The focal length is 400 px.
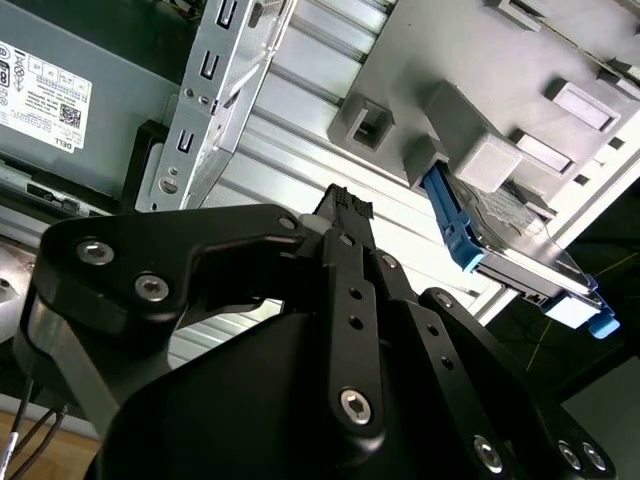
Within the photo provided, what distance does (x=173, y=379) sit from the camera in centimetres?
6.3

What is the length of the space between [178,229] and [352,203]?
0.086 metres

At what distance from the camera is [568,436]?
83 mm

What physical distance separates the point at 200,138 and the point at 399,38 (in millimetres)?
202

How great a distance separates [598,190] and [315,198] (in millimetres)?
270

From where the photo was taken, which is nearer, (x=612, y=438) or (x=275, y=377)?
(x=275, y=377)

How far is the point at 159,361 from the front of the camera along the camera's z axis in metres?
0.071

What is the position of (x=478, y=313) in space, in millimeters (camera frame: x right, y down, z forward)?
(188, 89, 463)

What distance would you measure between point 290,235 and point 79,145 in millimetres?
161

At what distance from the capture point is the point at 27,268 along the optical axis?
45.6 cm

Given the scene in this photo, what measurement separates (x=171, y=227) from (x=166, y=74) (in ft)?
0.438

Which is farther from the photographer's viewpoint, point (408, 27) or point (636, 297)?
point (636, 297)

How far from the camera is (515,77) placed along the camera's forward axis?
0.314 metres

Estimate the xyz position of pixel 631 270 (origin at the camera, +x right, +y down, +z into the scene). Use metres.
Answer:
(1.110, 0.115, 1.387)

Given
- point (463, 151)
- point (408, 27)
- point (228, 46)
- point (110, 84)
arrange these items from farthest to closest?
point (408, 27) → point (463, 151) → point (110, 84) → point (228, 46)

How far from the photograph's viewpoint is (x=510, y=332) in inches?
61.96

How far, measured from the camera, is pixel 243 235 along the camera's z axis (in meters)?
0.098

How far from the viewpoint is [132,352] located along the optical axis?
0.070 m

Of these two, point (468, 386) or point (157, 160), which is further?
point (157, 160)

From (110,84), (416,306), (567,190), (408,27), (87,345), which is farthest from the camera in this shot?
(567,190)

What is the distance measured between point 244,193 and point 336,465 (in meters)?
0.352

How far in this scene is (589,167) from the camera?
1.180 ft

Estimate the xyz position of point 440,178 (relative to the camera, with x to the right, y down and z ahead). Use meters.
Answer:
(0.094, -0.046, 0.305)
